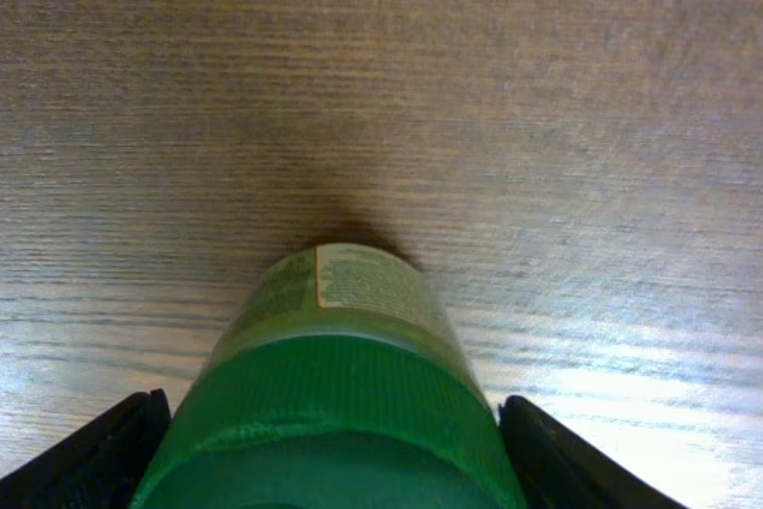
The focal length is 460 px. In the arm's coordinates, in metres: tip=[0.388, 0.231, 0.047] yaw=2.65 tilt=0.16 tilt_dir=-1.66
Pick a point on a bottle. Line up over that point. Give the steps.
Bottle: at (339, 369)
Spot straight below the gripper: (332, 316)
Gap right in the picture ≈ 0.004 m
Gap up in the picture ≈ 0.020 m, ignoring height (the point only appears below the landing spot because of the viewpoint)
Picture right, in the arm's axes = (cos(yaw), sin(yaw)) = (cos(2.65), sin(2.65)) = (-0.882, 0.472)
Picture up, in the arm's axes = (-sin(yaw), cos(yaw)) = (-0.472, -0.882)
Move = gap right × picture right + gap up × picture up = 0.004 × (-0.882, 0.472) + 0.020 × (-0.472, -0.882) = (-0.013, -0.016) m
Target = tip + move = (0.388, 0.231) + (-0.013, -0.016) = (0.375, 0.215) m
Length of the move = √((-0.013)² + (-0.016)²) = 0.021 m
Already lined up (within 0.02 m)? 0.021 ≥ 0.02, so no
